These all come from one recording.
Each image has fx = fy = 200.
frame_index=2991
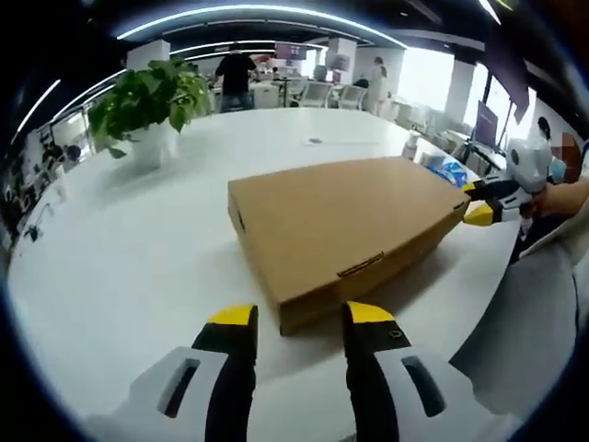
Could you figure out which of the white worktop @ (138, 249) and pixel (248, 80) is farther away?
pixel (248, 80)
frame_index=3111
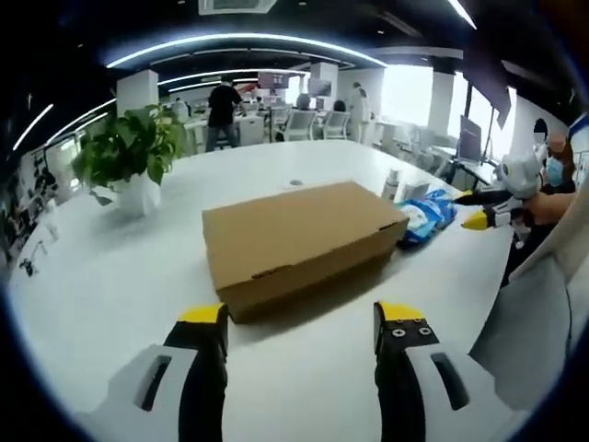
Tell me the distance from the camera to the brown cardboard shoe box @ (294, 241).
23 cm
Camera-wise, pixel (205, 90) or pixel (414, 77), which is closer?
pixel (414, 77)
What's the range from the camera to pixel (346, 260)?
25 cm
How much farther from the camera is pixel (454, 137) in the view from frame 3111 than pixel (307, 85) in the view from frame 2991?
108 cm
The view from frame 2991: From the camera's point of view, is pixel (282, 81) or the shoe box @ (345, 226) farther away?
pixel (282, 81)
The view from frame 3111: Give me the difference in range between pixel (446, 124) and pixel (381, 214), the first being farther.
296 cm
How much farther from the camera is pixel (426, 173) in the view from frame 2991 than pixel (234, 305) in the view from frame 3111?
5 cm
